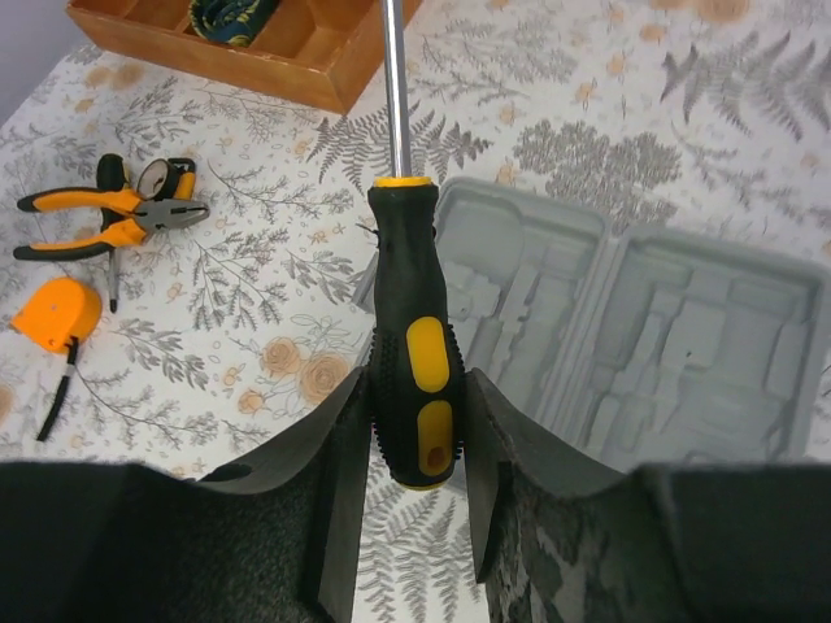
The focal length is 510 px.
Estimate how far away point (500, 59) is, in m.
0.431
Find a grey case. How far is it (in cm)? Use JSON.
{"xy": [653, 343], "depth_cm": 30.1}
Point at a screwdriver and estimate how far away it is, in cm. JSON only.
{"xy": [417, 369], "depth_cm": 12.6}
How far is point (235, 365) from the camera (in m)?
0.376
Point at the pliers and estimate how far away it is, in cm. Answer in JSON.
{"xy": [143, 217], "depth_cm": 42.6}
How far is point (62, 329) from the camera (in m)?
0.399
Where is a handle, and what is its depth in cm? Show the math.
Pixel: (122, 234)
Endpoints: (23, 260), (142, 229)
Size in pixels = √((142 - 23)² + (260 - 229)²) = 123 px
True size ≈ 10.4 cm
Depth = focal length · true size / size in pixels = 510 · 10.4 / 123 = 43.1 cm
